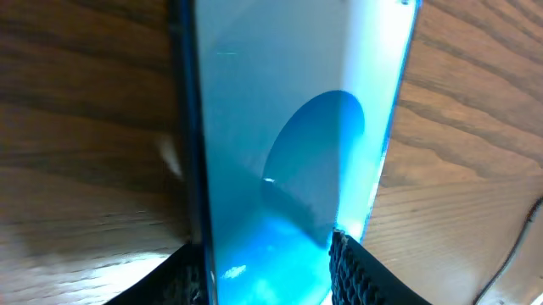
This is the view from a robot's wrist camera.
**Question:** Move the jaws to point at the phone: how far each way in cm? Format: JSON Count right and down as positive.
**Answer:** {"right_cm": 0.5, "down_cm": -6.0}

**Question:** how far ahead of the gripper tips is the phone along its axis
Answer in cm. Format: JSON
**Answer:** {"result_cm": 1.0}

